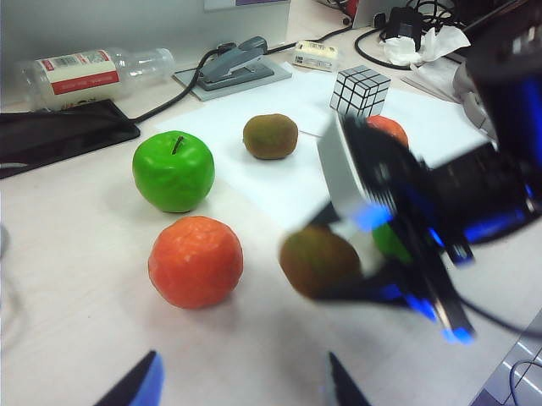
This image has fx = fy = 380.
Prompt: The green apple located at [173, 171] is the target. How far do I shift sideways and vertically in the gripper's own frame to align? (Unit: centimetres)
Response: left 9.3 centimetres, then down 7.0 centimetres

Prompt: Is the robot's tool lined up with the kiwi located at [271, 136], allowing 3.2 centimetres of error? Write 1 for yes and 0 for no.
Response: 0

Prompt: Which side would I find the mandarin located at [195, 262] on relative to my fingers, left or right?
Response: left

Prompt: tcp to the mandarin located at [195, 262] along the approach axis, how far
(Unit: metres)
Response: 0.166 metres

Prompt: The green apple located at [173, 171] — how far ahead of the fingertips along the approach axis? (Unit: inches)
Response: 10.5 inches

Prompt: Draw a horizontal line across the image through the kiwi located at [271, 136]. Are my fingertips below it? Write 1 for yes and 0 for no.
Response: 1

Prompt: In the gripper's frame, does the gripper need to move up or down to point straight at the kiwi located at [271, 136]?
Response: down

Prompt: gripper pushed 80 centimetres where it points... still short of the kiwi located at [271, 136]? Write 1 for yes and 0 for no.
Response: 0

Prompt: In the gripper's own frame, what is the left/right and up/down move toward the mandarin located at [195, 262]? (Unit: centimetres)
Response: left 5.5 centimetres, then down 9.9 centimetres

